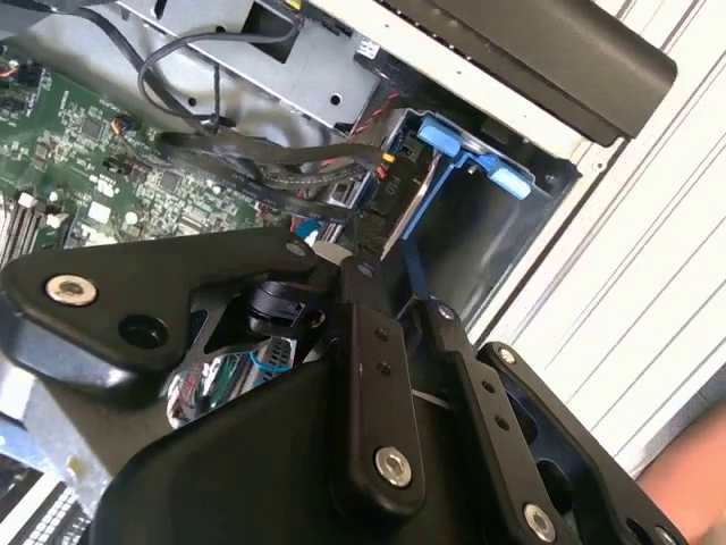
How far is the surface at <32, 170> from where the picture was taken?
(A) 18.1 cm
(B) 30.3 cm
B
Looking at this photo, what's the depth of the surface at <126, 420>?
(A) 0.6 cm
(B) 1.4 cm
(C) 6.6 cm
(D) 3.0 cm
C
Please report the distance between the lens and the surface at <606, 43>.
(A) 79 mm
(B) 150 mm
B
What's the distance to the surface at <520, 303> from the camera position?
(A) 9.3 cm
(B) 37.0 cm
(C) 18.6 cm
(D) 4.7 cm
B
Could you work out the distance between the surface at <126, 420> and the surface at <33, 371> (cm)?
1.5 cm.
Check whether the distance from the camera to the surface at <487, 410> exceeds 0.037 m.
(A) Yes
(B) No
A
